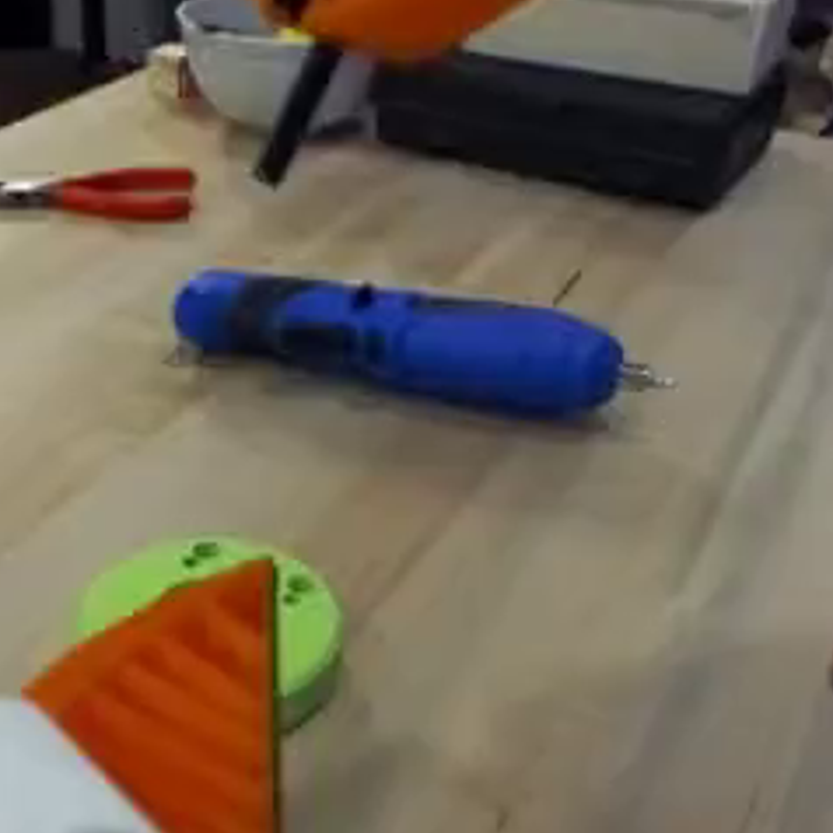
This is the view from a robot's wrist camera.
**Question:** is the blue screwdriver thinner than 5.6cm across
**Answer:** Yes

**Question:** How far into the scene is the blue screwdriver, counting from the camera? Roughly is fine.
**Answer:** 55cm

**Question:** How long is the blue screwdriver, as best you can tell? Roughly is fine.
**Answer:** 24cm

